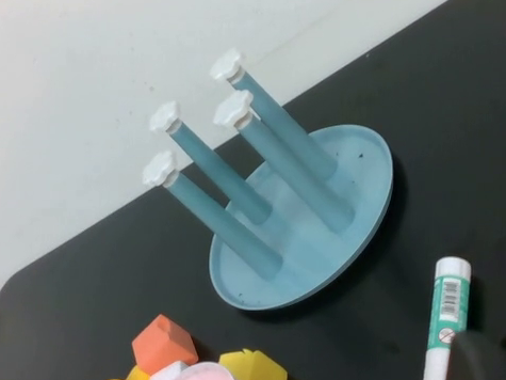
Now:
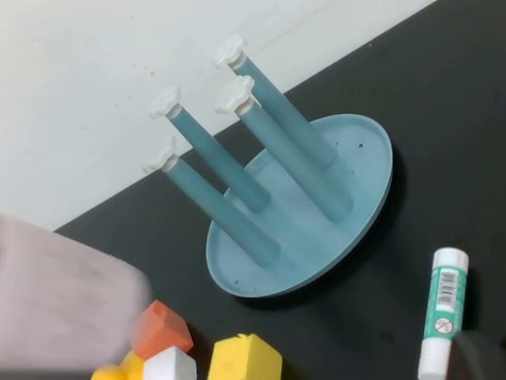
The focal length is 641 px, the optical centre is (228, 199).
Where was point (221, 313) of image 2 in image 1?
[225, 326]
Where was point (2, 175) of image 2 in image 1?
[5, 193]
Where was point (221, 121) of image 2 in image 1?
[220, 134]
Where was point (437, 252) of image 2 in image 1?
[439, 262]
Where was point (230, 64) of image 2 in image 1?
[228, 79]
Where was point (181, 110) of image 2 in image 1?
[181, 125]
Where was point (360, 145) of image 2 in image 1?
[360, 156]
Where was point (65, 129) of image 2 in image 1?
[67, 146]
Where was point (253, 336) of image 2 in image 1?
[256, 352]
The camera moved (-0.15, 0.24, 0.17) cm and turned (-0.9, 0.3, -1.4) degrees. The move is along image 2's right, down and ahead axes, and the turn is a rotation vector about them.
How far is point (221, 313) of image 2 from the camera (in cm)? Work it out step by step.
In image 1: (225, 326)
Lens distortion: small
Corrected for the turn = (225, 326) rotated by (0.9, -0.3, 1.4) degrees = (219, 315)
Parallax in x = 219 - 221 = -2 px, too small to triangulate
Depth ≈ 48.4 cm
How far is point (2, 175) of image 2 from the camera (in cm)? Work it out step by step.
In image 1: (5, 193)
Lens distortion: small
Corrected for the turn = (5, 193) rotated by (0.9, -0.3, 1.4) degrees = (1, 177)
Parallax in y = 177 - 175 = 2 px, too small to triangulate
Depth ≈ 79.5 cm
